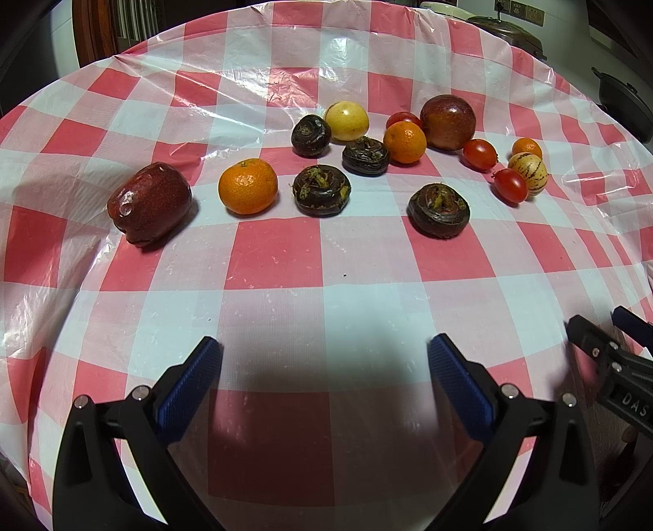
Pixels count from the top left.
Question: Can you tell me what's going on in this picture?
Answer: Black gripper jaws with blue pads reach toward a scattering of orange, red, yellow and dark brown fruit-like items.

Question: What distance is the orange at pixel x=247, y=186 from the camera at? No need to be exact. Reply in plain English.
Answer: The distance from the camera to the orange at pixel x=247, y=186 is 15 cm.

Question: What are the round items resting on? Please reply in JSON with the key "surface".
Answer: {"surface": "red and white checked plastic tablecloth"}

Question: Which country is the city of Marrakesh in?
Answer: Morocco

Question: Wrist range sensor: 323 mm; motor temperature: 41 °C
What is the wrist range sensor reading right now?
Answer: The wrist range sensor reads 323 mm.

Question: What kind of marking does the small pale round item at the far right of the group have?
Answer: Dark brownish stripes

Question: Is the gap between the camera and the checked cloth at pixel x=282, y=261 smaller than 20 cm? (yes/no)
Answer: Yes

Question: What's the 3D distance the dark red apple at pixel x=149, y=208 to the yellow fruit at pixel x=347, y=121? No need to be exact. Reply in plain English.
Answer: The actual distance between the dark red apple at pixel x=149, y=208 and the yellow fruit at pixel x=347, y=121 is close to 19 cm.

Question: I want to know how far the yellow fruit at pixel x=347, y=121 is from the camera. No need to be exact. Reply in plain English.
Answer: From the lens, the yellow fruit at pixel x=347, y=121 is about 21 cm away.

